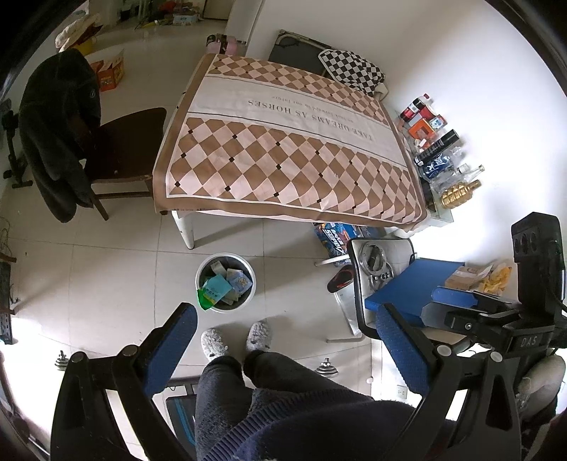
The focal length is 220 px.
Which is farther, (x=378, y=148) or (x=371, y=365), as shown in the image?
(x=371, y=365)

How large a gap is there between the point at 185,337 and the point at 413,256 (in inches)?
45.46

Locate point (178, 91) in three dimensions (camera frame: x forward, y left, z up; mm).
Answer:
(1283, 861, 1198)

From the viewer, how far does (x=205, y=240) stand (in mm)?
1092

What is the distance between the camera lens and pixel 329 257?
1320mm

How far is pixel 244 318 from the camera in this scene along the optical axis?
1041mm

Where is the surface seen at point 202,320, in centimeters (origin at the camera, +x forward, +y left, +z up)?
(96.7, 40.6, -40.1)

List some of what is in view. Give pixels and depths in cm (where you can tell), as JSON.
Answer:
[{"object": "green packet", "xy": [205, 297], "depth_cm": 72.1}, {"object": "dark coat", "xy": [57, 135]}, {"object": "white round trash bin", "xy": [250, 273], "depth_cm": 86.5}, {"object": "checked brown cloth", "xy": [284, 142], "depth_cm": 53.1}]

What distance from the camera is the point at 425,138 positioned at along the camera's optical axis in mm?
818

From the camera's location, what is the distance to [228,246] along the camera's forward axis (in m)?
1.12

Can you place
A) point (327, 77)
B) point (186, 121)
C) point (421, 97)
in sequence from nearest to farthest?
point (186, 121) → point (421, 97) → point (327, 77)

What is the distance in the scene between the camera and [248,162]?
0.47 meters

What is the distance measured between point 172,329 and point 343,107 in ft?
2.91

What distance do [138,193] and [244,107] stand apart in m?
0.67

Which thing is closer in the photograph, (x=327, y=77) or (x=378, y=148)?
(x=378, y=148)

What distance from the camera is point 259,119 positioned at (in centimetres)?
53.0

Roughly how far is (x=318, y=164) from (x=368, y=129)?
14.47 inches

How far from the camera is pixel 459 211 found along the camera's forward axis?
73.3 cm
